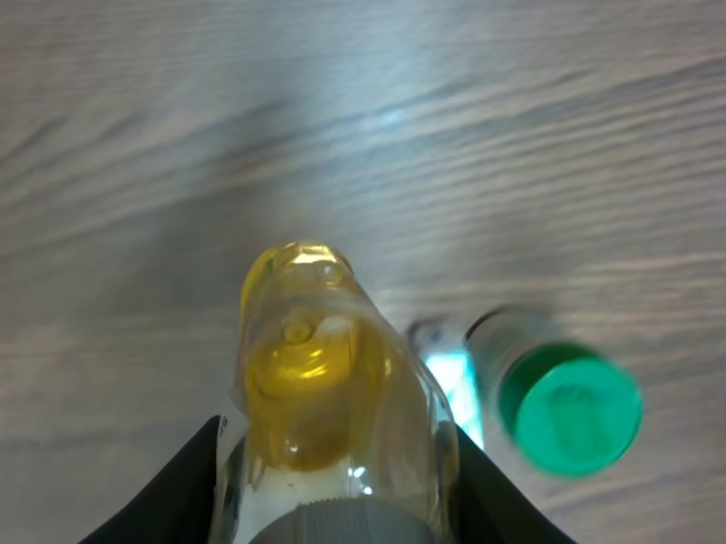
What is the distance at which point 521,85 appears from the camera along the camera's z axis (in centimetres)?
29.2

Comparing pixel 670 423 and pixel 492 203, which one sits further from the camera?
pixel 670 423

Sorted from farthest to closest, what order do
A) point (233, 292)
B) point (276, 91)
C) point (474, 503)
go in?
point (233, 292), point (276, 91), point (474, 503)

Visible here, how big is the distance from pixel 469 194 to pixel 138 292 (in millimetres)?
209

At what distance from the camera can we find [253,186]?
28.4 centimetres

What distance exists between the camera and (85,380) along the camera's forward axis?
0.297m

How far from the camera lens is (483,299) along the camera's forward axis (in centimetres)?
32.0

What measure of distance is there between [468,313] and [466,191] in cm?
7.8

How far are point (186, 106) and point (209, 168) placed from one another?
3.6 centimetres

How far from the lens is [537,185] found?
307 millimetres

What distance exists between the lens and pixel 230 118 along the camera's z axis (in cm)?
27.4

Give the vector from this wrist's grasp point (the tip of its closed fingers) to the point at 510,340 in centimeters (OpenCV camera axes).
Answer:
(8.9, 0.5, 18.6)

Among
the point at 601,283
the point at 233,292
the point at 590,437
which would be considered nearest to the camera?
the point at 590,437

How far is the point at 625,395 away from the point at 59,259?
12.48 inches

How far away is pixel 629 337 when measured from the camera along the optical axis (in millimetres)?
340

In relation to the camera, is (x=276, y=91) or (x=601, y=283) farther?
(x=601, y=283)

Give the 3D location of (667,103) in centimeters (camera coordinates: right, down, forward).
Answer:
(18.3, -10.2, 30.6)

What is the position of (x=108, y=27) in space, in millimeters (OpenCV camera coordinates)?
(-138, -132, 255)

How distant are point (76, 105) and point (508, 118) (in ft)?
0.810

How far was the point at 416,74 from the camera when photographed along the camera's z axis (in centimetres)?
28.2

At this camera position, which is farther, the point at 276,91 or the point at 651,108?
the point at 651,108

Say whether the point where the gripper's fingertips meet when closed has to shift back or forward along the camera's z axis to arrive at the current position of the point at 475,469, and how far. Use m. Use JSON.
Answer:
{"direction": "back", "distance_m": 0.021}

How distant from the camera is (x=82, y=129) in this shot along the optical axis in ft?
0.867

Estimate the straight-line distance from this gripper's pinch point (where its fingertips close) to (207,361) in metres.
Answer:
0.230

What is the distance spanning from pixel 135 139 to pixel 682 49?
0.323 metres

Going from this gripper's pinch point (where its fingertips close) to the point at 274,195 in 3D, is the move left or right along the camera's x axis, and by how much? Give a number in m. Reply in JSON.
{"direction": "left", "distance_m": 0.045}

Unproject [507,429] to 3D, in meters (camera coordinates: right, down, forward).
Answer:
(0.074, 0.081, 0.257)
